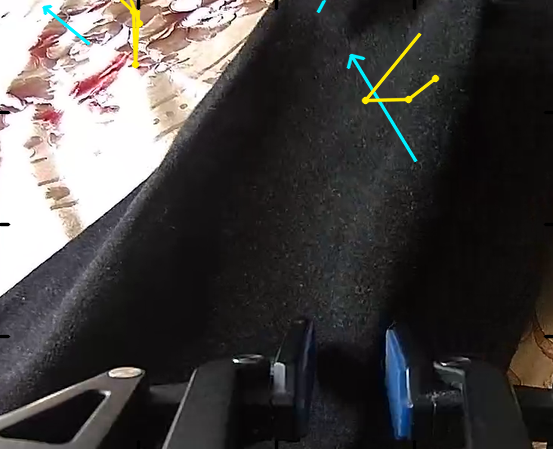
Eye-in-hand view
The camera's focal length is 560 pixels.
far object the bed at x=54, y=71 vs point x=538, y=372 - the bed at x=54, y=71
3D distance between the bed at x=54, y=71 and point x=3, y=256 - 217 mm
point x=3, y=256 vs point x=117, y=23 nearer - point x=3, y=256
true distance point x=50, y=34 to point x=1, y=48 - 100 mm
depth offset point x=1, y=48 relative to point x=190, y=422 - 479 mm
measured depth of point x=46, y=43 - 495 mm
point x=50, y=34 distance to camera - 509 mm
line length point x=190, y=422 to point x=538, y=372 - 129 mm
